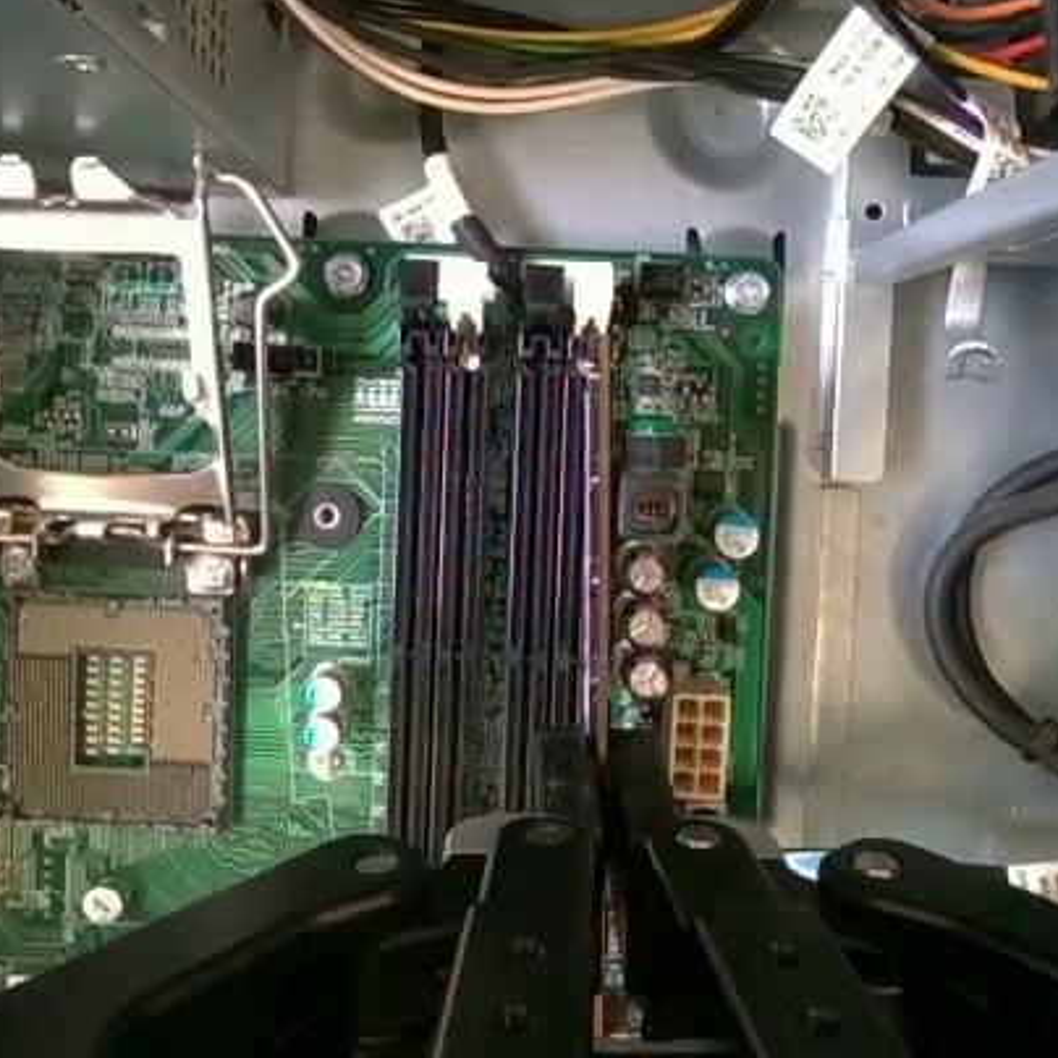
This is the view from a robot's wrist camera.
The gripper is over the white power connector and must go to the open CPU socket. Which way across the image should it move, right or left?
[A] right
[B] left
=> B
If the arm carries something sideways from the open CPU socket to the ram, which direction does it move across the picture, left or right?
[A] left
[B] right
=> B
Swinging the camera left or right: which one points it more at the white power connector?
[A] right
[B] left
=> A
